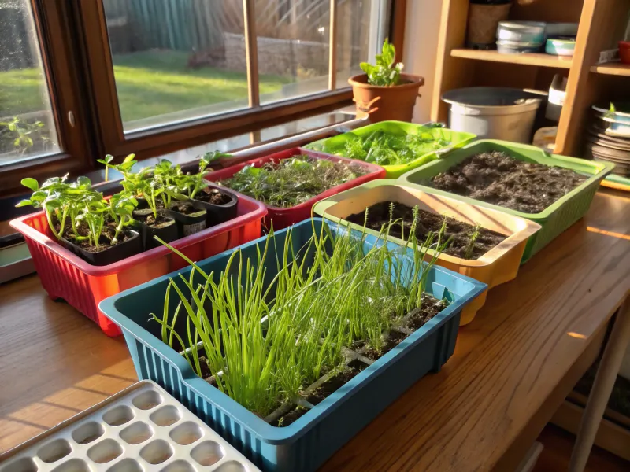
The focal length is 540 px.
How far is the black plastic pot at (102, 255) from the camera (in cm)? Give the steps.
Endpoints: (63, 246), (141, 236)
True span ≈ 11.7 cm
Span in the image = √((141 - 63)² + (246 - 236)²) = 79 px
Distance from the camera = focal length · true span / span in the image = 540 · 11.7 / 79 = 80.0 cm
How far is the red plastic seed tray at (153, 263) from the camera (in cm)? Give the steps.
Endpoints: (11, 226), (264, 205)
True span ≈ 39.0 cm
Span in the image = √((264 - 11)² + (226 - 205)²) = 254 px
Distance from the camera = focal length · true span / span in the image = 540 · 39.0 / 254 = 82.9 cm
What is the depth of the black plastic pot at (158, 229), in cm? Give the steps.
Endpoints: (144, 208), (158, 246)
True span ≈ 6.4 cm
Span in the image = √((158 - 144)² + (246 - 208)²) = 40 px
Distance from the camera = focal length · true span / span in the image = 540 · 6.4 / 40 = 86.4 cm
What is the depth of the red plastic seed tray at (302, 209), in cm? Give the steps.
Endpoints: (207, 179), (385, 171)
True span ≈ 37.7 cm
Span in the image = √((385 - 207)² + (179 - 171)²) = 178 px
Distance from the camera = focal length · true span / span in the image = 540 · 37.7 / 178 = 114.4 cm
